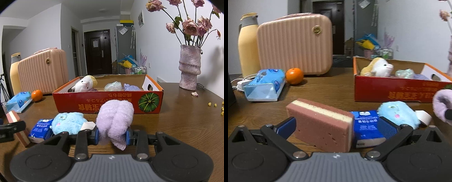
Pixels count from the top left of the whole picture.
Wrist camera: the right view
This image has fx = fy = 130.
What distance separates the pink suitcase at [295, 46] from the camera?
42.4 cm
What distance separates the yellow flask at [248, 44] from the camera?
41.8 cm
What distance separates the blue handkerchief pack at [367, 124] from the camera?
20.7 cm
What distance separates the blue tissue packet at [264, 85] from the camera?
29.3 cm
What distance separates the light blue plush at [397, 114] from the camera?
21.4 cm
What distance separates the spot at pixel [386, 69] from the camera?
32.7 cm
